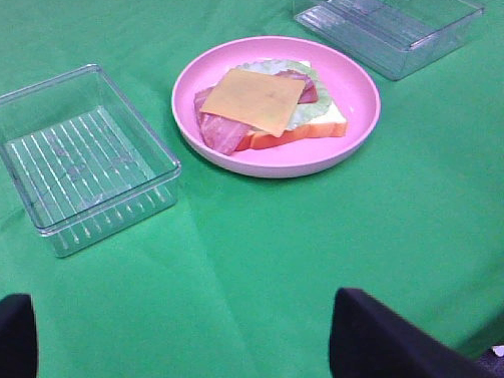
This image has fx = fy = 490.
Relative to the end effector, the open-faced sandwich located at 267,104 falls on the right.
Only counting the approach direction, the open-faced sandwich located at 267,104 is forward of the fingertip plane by 0.399 metres.
